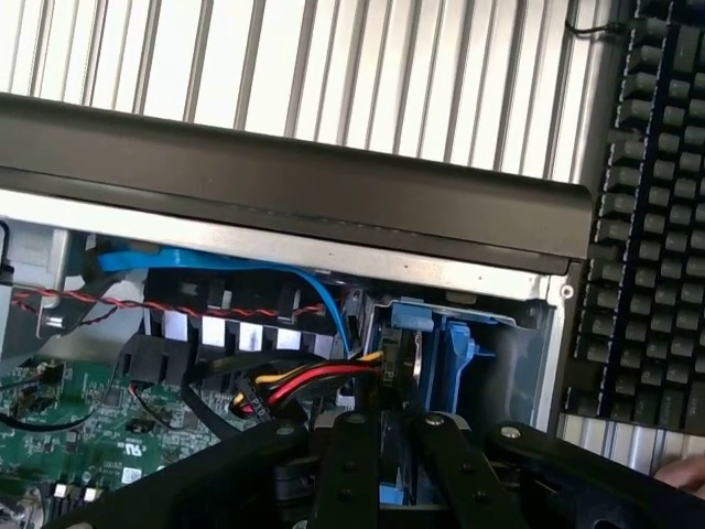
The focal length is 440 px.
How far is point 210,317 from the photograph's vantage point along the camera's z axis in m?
0.23

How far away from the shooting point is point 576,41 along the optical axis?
345 mm

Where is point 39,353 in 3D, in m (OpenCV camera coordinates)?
(-0.232, 0.062, 0.317)

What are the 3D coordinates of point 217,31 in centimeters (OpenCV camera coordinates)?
(-10.6, -18.8, 34.0)

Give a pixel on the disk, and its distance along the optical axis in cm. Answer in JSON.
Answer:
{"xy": [399, 357], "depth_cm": 18.0}

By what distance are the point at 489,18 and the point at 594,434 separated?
341 mm

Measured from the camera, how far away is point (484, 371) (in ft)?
0.72

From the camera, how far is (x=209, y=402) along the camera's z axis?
31.2cm

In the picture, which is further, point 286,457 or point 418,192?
point 418,192

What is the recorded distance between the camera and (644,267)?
11.85 inches

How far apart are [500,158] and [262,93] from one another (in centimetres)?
19.6

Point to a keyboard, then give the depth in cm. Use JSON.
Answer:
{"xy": [650, 219], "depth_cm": 30.0}

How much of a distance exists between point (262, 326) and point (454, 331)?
0.10 meters

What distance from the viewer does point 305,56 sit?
34.2cm

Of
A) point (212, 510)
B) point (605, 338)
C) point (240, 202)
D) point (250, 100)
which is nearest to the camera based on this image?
point (212, 510)

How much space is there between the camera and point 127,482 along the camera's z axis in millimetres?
314

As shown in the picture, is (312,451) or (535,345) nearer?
(312,451)

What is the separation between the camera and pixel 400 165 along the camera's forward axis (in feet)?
0.54

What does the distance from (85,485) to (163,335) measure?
161mm
